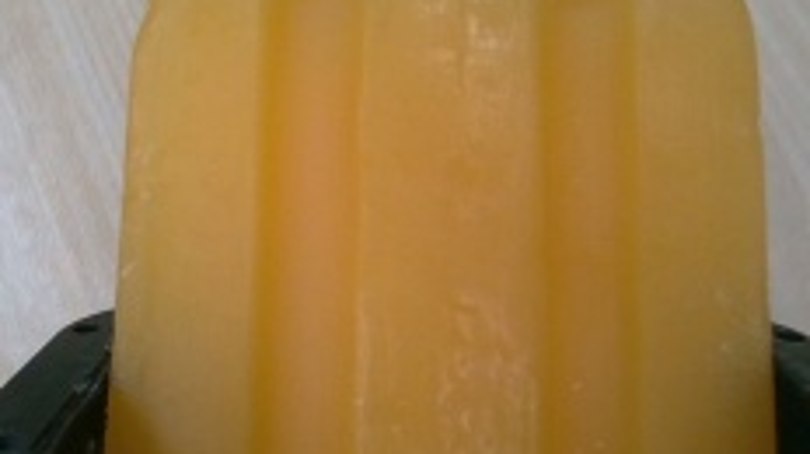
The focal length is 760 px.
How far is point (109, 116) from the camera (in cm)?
15.7
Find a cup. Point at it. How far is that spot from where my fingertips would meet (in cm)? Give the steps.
Where the fingertips would meet: at (408, 337), depth ≈ 11.2 cm
Cup: at (448, 347), depth ≈ 7.6 cm
Ahead = object depth − fingertip depth = 7.6 − 11.2 = -3.6 cm
Right of the fingertips ≈ 0.1 cm
Down from the fingertips ≈ -0.1 cm
Straight-line distance = √(ahead² + right² + down²) = √((-3.6)² + 0.1² + (-0.1)²) = 3.6 cm
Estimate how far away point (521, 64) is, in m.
0.081
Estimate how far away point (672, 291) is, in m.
0.077
